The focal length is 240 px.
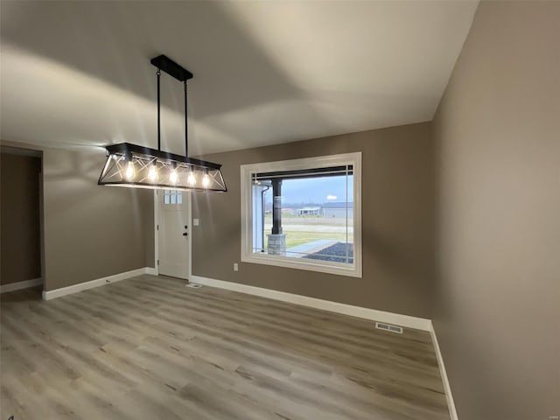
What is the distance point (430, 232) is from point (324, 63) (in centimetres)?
224

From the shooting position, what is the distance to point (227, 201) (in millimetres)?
4297

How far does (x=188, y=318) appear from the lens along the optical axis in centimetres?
322

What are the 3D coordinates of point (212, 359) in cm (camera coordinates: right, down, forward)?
(-66, 146, 236)

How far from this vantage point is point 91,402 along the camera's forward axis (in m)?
1.84

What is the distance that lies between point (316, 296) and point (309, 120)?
2399mm

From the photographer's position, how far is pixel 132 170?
180 cm

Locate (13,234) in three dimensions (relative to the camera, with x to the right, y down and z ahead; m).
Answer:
(-4.83, 0.45, 4.37)

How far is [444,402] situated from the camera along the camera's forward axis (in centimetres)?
182

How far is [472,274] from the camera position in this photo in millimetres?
1281

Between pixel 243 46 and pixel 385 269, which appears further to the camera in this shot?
pixel 385 269

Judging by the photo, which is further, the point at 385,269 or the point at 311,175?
the point at 311,175

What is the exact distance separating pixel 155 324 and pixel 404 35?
3754mm

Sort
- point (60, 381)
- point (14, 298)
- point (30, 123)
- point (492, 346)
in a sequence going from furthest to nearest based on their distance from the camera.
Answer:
point (14, 298) > point (30, 123) > point (60, 381) > point (492, 346)

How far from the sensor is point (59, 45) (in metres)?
1.46

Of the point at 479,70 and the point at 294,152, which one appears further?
the point at 294,152

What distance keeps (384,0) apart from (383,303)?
3.02 m

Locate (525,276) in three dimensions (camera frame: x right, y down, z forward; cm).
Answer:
(77, 21, 76)

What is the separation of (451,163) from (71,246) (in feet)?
17.9

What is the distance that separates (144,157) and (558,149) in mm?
2150

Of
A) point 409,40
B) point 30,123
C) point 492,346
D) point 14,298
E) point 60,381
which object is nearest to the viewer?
point 492,346

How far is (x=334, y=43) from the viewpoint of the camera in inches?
57.1

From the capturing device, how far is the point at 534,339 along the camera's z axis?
27.9 inches
